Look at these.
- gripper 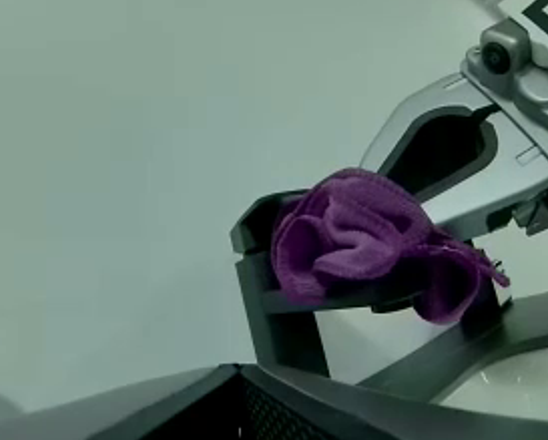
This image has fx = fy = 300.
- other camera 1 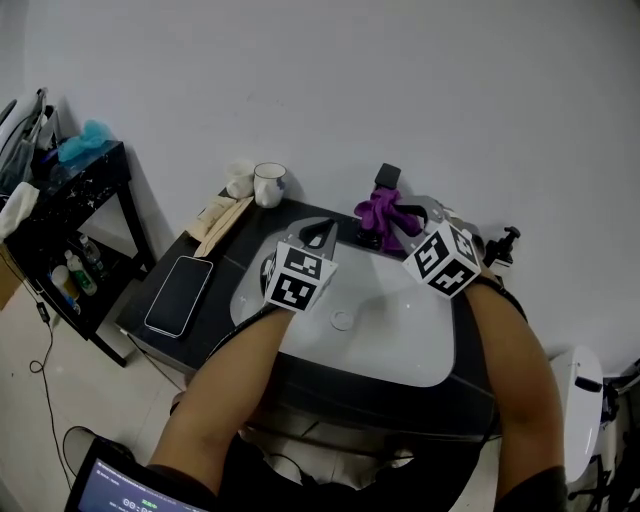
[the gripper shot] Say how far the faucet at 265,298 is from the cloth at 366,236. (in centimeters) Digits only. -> 10.9
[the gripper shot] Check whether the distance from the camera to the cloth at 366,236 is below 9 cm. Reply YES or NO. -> NO.
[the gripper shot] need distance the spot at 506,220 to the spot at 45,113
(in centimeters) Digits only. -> 38.3
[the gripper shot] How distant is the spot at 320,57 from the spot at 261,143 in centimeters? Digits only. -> 24.2
